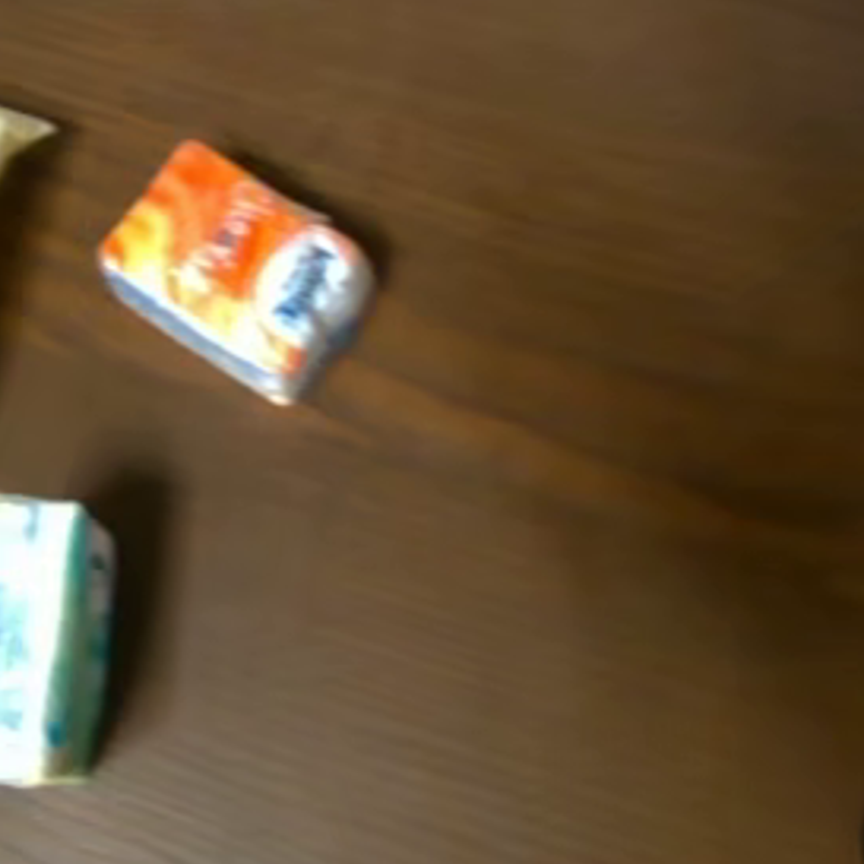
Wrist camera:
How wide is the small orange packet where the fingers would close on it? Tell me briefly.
Probably around 52 mm.

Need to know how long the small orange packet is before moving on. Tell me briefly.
Probably 76 mm.

